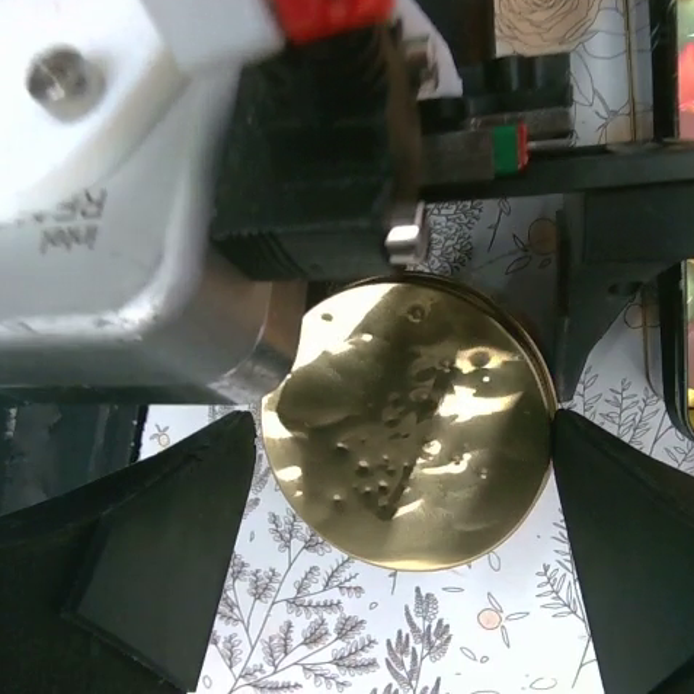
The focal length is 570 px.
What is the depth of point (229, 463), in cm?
12.6
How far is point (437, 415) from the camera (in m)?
0.150
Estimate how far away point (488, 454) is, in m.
0.148
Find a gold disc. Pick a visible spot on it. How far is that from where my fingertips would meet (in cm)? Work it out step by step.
Where the fingertips would meet: pixel (402, 425), depth ≈ 14.9 cm
Gold disc: pixel (405, 424), depth ≈ 15.3 cm
Forward = object depth - fingertip depth = 15.3 - 14.9 = 0.4 cm
Right of the fingertips ≈ 0.1 cm
Down from the fingertips ≈ 0.0 cm
Total distance = √(forward² + right² + down²) = √(0.4² + 0.1² + 0.0²) = 0.4 cm
